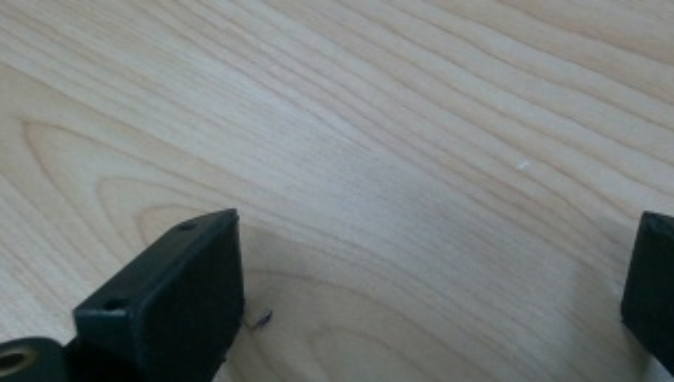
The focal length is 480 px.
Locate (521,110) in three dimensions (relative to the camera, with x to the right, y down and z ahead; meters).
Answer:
(0.049, -0.021, 0.123)

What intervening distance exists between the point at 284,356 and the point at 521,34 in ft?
0.36

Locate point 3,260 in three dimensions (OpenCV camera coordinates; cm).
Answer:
(-7.6, 1.6, 11.6)

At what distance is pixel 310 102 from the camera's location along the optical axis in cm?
13.1

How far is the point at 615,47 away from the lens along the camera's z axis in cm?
13.2

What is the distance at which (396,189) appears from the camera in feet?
0.38

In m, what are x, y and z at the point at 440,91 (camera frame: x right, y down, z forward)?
(0.028, -0.027, 0.129)

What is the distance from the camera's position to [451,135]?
12.2 cm

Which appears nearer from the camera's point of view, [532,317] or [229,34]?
[532,317]

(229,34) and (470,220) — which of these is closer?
(470,220)

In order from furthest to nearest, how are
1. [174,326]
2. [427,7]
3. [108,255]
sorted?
1. [427,7]
2. [108,255]
3. [174,326]

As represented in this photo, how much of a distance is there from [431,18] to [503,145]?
0.162 ft

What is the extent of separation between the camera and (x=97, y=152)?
12.9 cm

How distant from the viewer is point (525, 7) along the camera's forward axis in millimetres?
143

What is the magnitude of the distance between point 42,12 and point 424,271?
14.2 centimetres

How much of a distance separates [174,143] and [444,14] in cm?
8.6

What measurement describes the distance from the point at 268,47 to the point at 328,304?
0.260ft

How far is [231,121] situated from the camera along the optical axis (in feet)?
0.43

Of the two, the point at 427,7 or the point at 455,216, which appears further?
the point at 427,7

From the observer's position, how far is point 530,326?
0.10 meters

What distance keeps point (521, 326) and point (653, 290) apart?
0.03 metres

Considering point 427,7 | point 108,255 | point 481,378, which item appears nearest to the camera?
point 481,378

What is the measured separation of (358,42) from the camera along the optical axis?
0.14 meters
